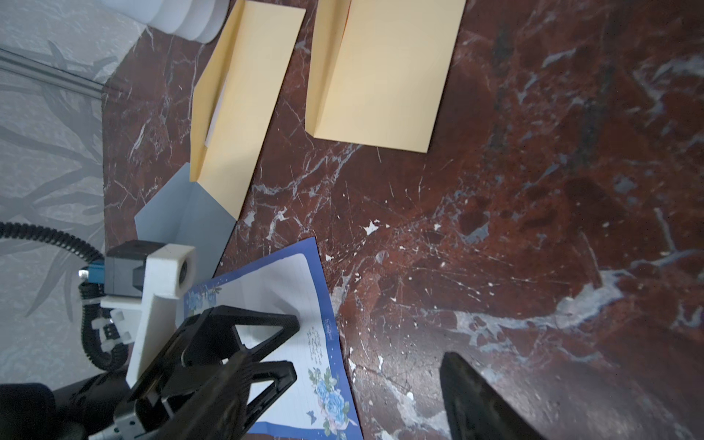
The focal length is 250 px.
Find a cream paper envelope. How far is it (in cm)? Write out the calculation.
Location: (253, 51)
Edge pixels: (194, 89), (271, 114)
Size in the image = √((271 - 194)² + (114 - 89)²) = 81 px
Real size ≈ 9.5 cm
Depth = focal length × real size / size in the image = 250 × 9.5 / 81 = 29.3 cm
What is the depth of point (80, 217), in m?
0.608
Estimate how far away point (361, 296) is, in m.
0.207
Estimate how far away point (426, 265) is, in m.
0.178
